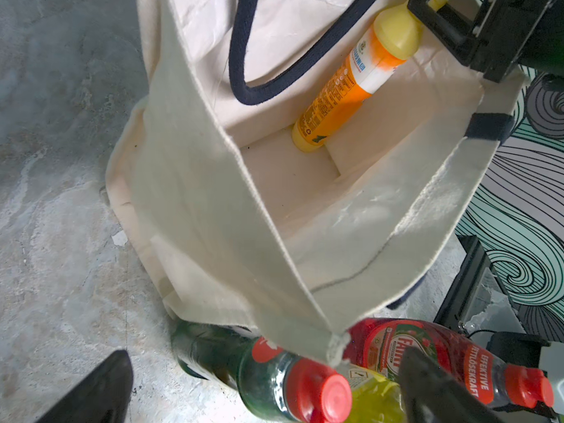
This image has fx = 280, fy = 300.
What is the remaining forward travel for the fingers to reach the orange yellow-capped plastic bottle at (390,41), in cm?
25.4
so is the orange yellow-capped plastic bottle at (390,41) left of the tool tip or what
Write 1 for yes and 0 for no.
0
